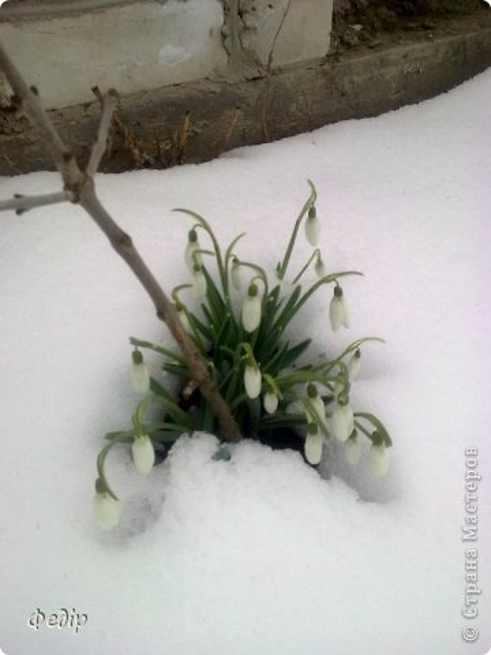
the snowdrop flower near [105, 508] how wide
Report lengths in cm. about 1.3 cm
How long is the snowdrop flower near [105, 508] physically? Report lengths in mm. about 24 mm
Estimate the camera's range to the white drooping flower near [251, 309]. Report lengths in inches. about 22.8 in
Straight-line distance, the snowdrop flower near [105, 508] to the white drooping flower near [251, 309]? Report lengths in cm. about 12.6 cm
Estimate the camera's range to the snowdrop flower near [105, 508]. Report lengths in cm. about 53.3 cm
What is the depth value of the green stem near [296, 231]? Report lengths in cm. about 64.0 cm
